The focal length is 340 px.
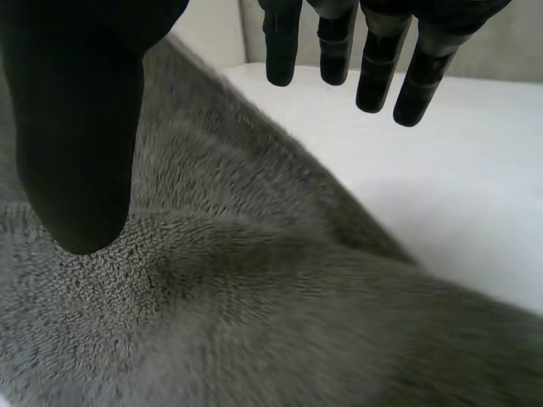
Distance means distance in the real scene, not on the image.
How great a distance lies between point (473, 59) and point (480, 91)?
0.080m

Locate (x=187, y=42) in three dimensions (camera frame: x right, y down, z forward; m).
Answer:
(-0.197, -0.383, 0.806)

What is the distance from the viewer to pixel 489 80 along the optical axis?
52.7 cm

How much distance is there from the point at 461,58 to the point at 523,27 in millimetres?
86

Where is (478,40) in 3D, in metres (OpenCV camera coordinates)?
(0.331, -0.253, 0.522)

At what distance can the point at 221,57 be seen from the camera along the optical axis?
0.869 m

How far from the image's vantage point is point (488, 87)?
50.1 centimetres

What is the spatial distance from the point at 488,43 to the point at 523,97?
0.123 m

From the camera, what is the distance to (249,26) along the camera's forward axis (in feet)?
2.861

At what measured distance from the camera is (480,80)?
1.749 ft

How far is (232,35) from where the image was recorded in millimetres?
870

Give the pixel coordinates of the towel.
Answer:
[237, 298]

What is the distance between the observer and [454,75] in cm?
56.7

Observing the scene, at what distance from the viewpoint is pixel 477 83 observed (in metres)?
0.523
